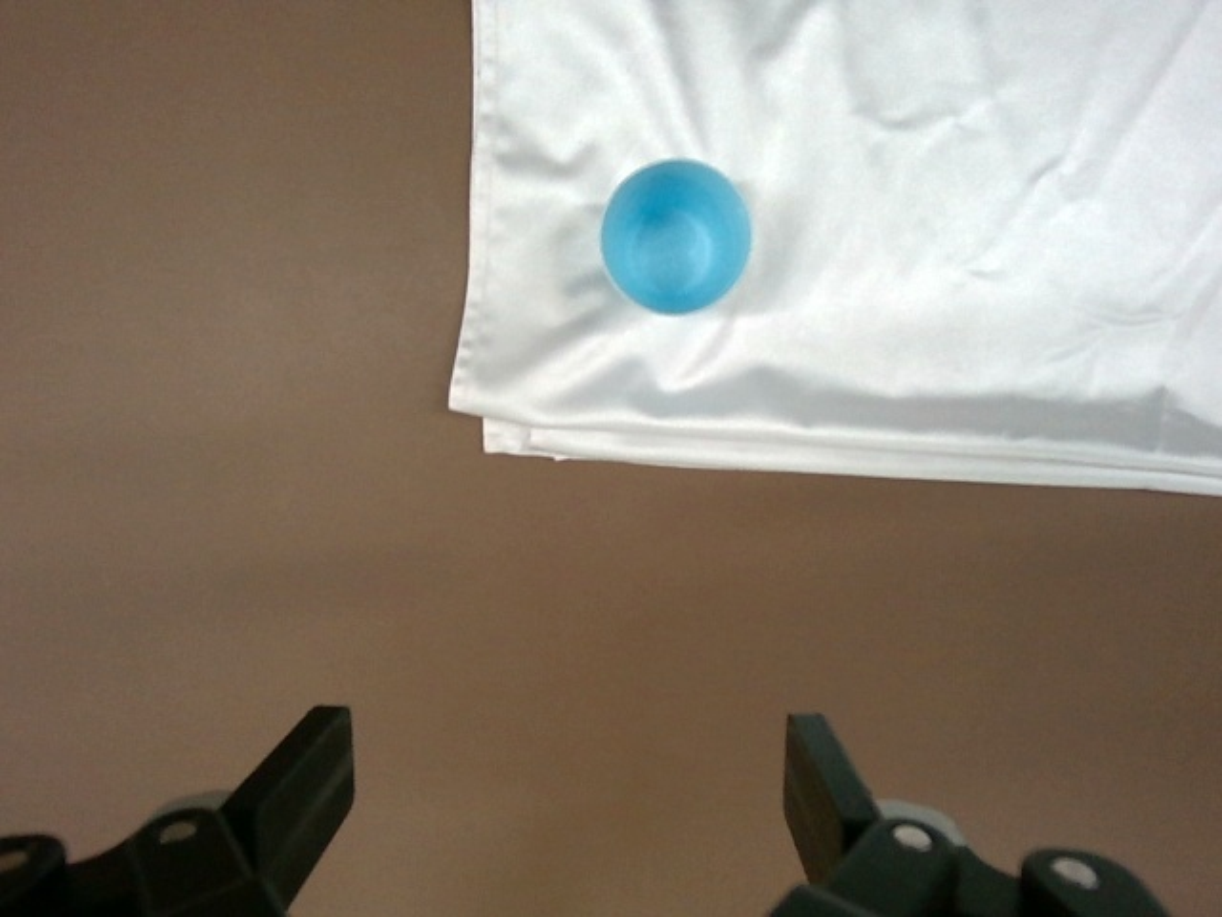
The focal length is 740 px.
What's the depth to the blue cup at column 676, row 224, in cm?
The blue cup at column 676, row 224 sits about 38.3 cm away.

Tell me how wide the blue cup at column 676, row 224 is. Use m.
About 0.074 m across.

